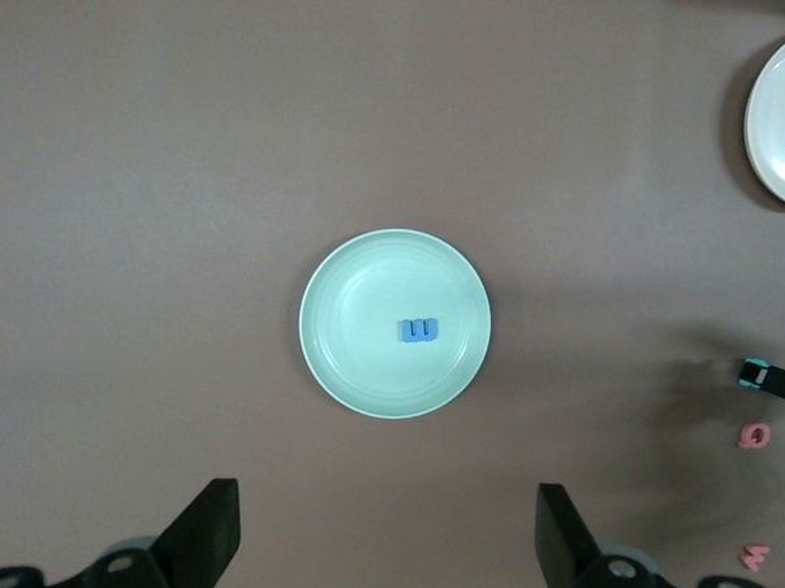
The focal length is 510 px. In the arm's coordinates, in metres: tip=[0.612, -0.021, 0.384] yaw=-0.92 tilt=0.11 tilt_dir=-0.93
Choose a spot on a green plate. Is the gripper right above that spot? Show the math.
Green plate: at (383, 364)
Going straight down, the gripper lands at: (371, 345)
Error right in the image ≈ 0.013 m
Error up in the image ≈ -0.022 m
Image right, in the arm's axes = (cos(yaw), sin(yaw)) = (cos(-0.92), sin(-0.92)) = (0.606, -0.796)
Image up, in the arm's axes = (-sin(yaw), cos(yaw)) = (0.796, 0.606)
Move = error right × image right + error up × image up = 0.013 × (0.606, -0.796) + (-0.022) × (0.796, 0.606) = (-0.010, -0.024) m
Goal = tip + move = (0.612, -0.021) + (-0.010, -0.024) = (0.602, -0.045) m
Length of the move = √((-0.010)² + (-0.024)²) = 0.026 m
Lined up (within 0.02 m)? 0.026 ≥ 0.02, so no
